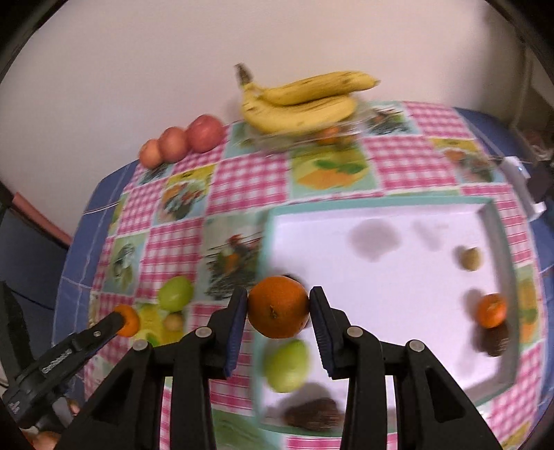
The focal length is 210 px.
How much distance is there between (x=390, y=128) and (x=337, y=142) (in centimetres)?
11.5

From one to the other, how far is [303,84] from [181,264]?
310mm

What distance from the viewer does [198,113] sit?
393 mm

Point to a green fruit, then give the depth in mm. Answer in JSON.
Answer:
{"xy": [175, 293], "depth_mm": 219}

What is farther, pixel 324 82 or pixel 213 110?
pixel 213 110

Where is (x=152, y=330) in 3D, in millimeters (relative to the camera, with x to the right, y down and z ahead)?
(-172, 129, 239)

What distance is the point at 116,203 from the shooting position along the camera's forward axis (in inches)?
16.56

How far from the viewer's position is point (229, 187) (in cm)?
30.7

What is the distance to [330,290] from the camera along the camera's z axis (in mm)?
203

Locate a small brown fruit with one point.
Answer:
(469,258)

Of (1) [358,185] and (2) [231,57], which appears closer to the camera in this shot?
(1) [358,185]

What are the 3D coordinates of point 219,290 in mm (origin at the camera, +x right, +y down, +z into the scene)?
(-68, 63, 241)

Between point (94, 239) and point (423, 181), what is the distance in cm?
67.2

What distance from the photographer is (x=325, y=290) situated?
0.204 meters

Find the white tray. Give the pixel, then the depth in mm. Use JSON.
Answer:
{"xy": [381, 222], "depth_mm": 217}

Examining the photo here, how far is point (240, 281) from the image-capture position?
0.240 metres

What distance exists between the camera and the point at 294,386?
14.7 cm

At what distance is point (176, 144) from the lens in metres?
0.366

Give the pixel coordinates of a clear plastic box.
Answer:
(312, 137)

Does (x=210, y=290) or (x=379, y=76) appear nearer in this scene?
(x=210, y=290)

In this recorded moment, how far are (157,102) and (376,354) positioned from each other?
551 mm
